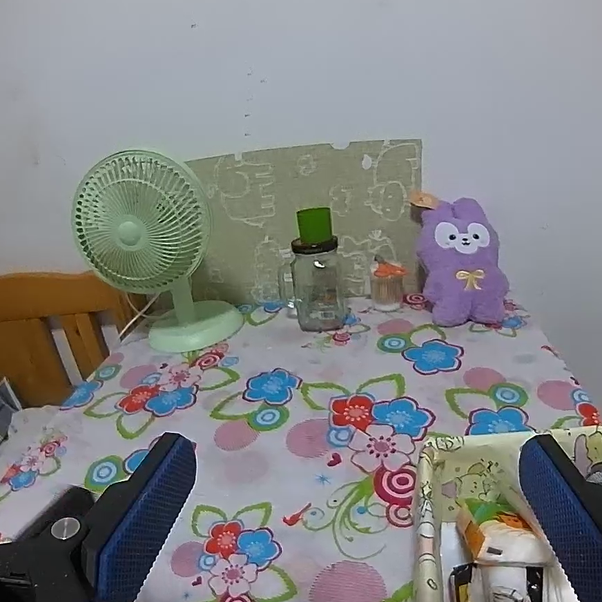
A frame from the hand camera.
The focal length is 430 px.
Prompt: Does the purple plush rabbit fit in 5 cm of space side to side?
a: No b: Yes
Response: a

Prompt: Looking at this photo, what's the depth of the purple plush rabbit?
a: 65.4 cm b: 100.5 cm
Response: a

